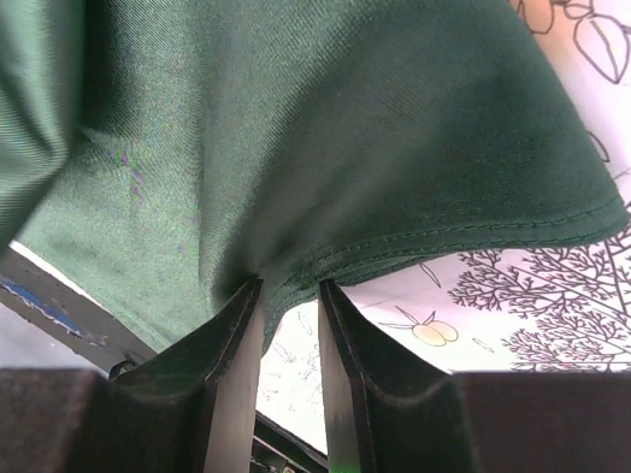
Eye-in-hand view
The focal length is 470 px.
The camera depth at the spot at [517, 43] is 7 centimeters.
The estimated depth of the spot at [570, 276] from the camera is 11 centimeters.
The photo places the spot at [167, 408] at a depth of 4 centimeters.
